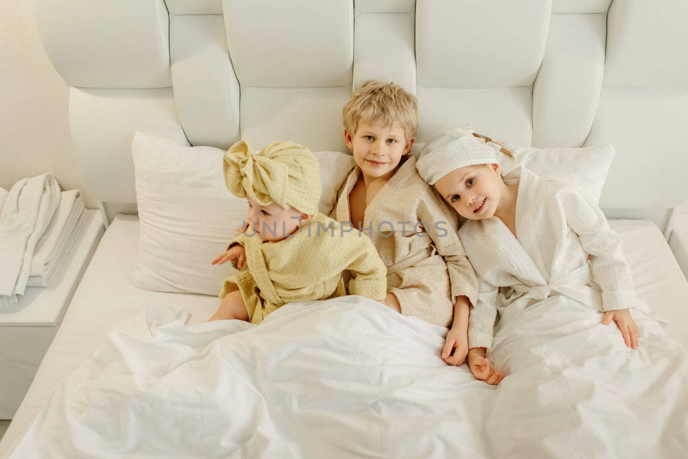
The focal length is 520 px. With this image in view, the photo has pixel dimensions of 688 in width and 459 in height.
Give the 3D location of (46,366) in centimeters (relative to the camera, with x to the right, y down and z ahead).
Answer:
(-73, 34, 129)

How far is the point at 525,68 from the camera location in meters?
1.39

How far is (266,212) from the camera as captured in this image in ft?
3.50

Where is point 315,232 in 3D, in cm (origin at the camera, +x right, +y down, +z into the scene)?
(-6, 1, 114)

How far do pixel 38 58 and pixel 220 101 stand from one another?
24.7 inches

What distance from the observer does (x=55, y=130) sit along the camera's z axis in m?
1.75

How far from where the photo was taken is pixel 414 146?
1.47 meters

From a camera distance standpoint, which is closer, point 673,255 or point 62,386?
point 62,386

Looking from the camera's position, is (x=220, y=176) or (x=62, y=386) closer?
(x=62, y=386)

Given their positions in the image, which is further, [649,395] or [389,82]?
[389,82]

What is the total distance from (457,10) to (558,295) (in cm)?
75

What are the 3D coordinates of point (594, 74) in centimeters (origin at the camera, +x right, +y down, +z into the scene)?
(67, -41, 139)

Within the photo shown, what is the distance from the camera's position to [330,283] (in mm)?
1220

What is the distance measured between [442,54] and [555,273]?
2.08 ft

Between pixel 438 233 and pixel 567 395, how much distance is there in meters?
0.50

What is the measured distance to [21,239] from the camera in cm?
154

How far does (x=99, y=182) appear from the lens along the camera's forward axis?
1.64 m

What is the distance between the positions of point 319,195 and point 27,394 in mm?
834

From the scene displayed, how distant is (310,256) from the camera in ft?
3.73

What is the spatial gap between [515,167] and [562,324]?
43 centimetres

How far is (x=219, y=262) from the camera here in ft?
4.28
